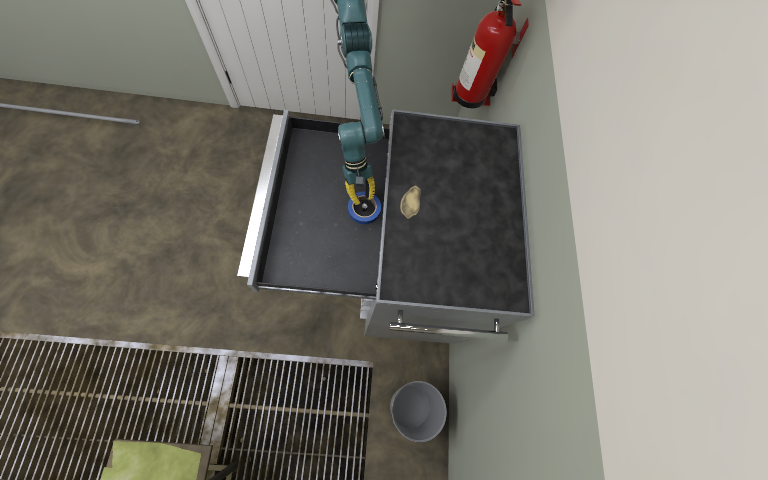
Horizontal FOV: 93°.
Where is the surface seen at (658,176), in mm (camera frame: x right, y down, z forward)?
(495, -115, 664)

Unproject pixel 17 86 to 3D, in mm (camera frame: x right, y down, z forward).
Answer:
(-2281, -955, 2291)

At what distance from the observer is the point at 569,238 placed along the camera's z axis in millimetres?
929

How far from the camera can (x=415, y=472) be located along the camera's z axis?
174.2 cm

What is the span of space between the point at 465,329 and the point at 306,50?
165.4 centimetres

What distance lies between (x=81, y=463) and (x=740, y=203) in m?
2.42

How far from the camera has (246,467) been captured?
1.69 meters

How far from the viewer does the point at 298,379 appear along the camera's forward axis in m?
2.02

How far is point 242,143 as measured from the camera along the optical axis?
229.2 centimetres

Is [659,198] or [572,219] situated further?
[572,219]

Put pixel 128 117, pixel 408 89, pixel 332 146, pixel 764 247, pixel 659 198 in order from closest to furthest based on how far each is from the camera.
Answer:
pixel 764 247 < pixel 659 198 < pixel 332 146 < pixel 408 89 < pixel 128 117

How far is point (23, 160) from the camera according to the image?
212.1 cm

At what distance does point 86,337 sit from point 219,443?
852 millimetres

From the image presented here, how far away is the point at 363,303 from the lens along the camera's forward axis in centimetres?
135.5

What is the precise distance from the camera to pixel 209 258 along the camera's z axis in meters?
2.02

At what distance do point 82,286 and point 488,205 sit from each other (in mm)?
2058

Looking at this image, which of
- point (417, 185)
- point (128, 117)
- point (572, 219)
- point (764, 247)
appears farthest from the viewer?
point (128, 117)

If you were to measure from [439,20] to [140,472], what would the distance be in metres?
2.19

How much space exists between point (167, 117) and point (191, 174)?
0.45m

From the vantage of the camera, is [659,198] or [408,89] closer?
[659,198]

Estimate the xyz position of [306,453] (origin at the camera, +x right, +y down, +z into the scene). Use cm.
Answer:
(-36.8, 101.4, 174.9)

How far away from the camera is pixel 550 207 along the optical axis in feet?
3.41
